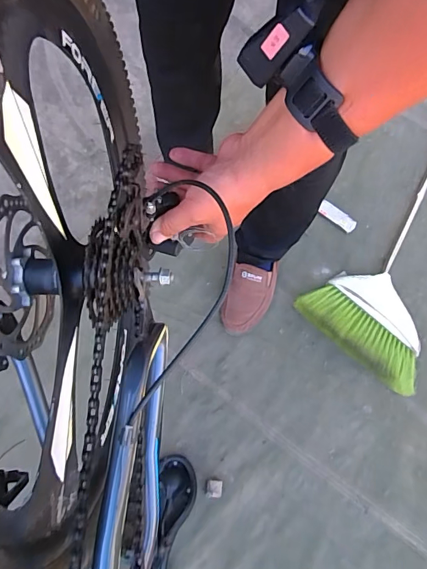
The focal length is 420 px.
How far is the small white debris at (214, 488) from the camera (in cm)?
79.7
